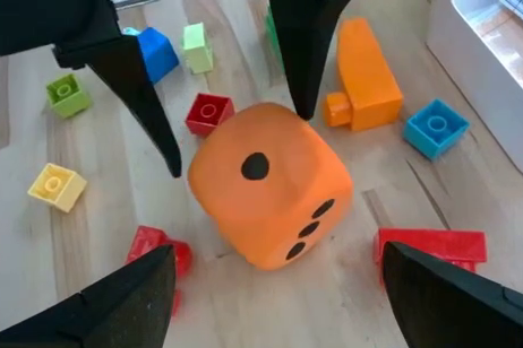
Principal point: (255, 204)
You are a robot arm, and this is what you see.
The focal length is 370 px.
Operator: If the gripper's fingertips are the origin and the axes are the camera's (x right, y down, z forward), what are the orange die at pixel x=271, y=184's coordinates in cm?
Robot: 0.0, -2.8, 9.8
